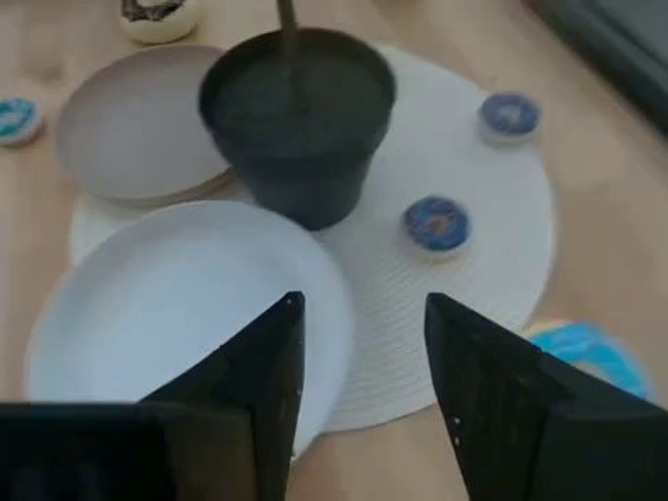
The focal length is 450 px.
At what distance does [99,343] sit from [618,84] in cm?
47.8

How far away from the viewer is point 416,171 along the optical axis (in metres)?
0.364

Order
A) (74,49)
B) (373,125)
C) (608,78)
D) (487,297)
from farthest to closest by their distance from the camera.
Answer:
(74,49) → (608,78) → (487,297) → (373,125)

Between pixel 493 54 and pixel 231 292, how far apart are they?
0.347 meters

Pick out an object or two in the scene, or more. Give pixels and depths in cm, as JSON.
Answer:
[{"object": "white mat", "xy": [486, 265], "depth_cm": 31.7}]

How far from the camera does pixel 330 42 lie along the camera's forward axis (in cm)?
30.2

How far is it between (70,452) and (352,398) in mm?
250

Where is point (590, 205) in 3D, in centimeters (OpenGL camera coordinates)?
(19.5, 3.4, -34.7)

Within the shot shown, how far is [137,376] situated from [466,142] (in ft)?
1.005

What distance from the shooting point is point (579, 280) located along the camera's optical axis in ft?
1.026

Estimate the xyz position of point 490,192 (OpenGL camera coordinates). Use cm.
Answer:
(12.1, 4.5, -35.1)

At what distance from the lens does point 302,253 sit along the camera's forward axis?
0.310 m

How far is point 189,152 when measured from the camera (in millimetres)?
378

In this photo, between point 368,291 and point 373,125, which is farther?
point 368,291

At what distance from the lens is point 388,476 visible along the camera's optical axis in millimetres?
250

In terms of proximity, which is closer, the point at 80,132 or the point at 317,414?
the point at 317,414

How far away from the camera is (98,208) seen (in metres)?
0.353

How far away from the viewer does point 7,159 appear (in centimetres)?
38.5
